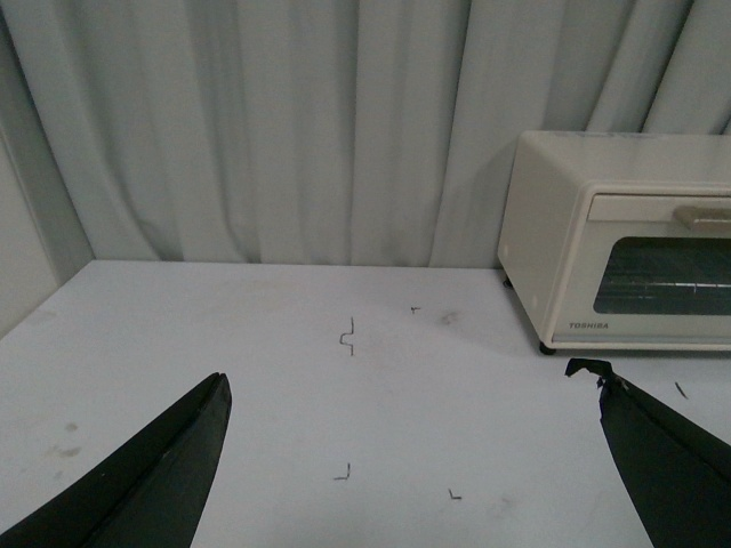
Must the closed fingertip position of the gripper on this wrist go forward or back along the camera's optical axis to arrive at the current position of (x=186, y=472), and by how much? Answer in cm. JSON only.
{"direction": "back", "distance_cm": 2.1}

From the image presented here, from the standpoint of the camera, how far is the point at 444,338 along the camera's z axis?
52.3cm

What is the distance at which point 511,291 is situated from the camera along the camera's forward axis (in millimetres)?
613

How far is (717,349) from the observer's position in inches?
19.02

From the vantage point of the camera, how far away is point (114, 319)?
1.767 ft

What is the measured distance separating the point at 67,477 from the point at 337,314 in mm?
306

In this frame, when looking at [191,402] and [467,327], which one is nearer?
[191,402]

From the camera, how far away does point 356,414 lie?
1.385ft

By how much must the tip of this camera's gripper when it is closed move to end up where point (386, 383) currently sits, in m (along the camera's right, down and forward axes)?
(0.013, 0.082, 0.358)

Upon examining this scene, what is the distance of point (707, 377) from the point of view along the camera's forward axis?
476 millimetres

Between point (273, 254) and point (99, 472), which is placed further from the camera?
point (273, 254)

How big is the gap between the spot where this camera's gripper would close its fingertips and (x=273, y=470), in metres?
0.310

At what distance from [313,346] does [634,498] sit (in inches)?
17.02

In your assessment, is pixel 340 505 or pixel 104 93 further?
pixel 104 93

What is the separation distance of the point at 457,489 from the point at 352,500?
83 mm

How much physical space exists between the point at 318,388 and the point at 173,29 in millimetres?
411

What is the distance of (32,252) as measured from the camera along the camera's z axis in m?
0.549

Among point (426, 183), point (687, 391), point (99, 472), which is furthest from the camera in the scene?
point (426, 183)

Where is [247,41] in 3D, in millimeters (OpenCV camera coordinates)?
(-129, -261, 494)

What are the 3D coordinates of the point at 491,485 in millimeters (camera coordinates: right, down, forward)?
(101, 164, 362)

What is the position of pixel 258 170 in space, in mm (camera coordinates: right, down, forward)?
(-134, -138, 573)

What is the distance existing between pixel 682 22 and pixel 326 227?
0.473 m

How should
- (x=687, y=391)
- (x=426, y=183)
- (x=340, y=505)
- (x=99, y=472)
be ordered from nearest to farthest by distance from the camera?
1. (x=99, y=472)
2. (x=340, y=505)
3. (x=687, y=391)
4. (x=426, y=183)

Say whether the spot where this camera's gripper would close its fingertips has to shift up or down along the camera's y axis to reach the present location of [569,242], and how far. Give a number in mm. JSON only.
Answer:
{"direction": "up", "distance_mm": 55}

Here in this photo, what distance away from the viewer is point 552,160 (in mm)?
448

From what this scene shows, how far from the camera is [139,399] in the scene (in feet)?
1.427

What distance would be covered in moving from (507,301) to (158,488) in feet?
1.845
